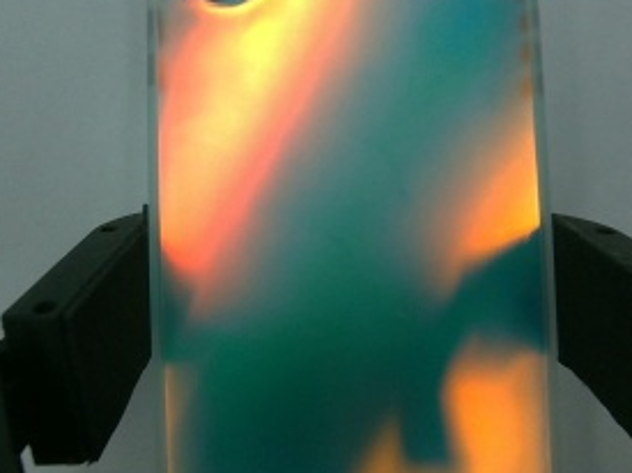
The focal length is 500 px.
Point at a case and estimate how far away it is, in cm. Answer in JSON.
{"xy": [350, 216], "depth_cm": 8.6}
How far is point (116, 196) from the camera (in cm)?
10.7
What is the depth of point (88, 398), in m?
0.066
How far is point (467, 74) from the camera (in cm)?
8.7
